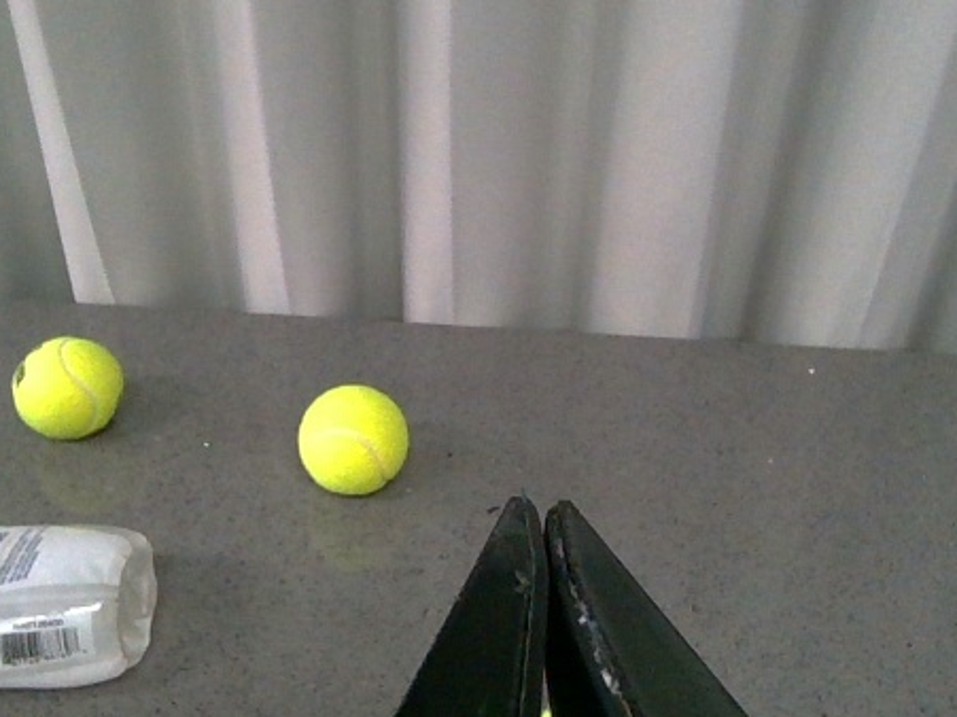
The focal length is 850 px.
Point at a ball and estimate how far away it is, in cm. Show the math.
Location: (355, 433)
Opposite edges: (298, 441), (408, 441)
Apparent size = 408 - 298 = 110 px
Actual size ≈ 6.7 cm
Depth = focal length × actual size / apparent size = 850 × 6.7 / 110 = 51.8 cm
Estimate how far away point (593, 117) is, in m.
0.642
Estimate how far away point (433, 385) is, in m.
0.646
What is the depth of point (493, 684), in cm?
6.9
